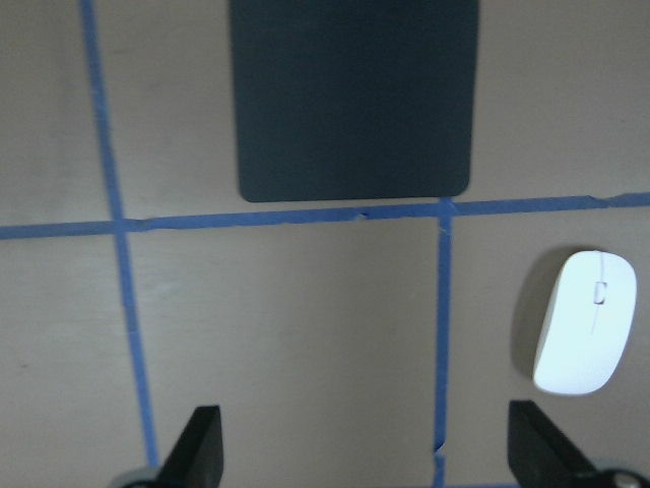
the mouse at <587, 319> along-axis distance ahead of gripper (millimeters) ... 173
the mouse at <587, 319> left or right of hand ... right
